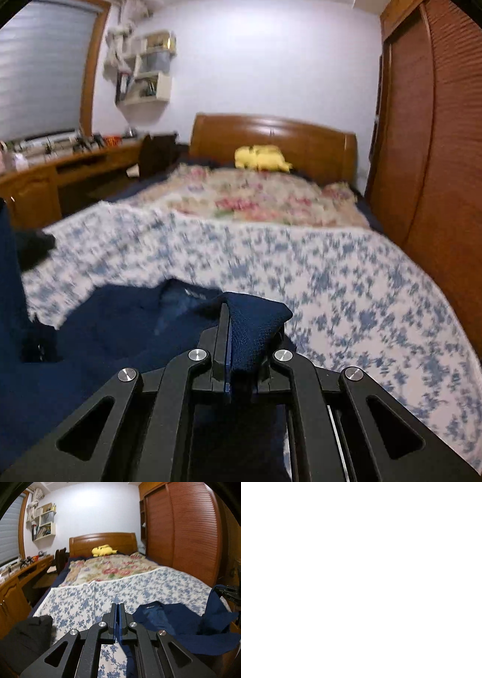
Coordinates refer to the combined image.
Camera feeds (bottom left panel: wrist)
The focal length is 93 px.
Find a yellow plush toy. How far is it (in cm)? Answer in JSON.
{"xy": [104, 550], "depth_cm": 156.7}
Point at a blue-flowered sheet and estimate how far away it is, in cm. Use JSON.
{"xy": [105, 593], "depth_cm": 60.9}
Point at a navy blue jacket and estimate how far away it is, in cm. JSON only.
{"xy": [178, 620], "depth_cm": 34.4}
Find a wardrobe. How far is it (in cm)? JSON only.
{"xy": [188, 531], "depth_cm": 68.8}
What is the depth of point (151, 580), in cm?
75.4
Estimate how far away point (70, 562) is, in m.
1.361
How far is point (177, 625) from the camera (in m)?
0.318
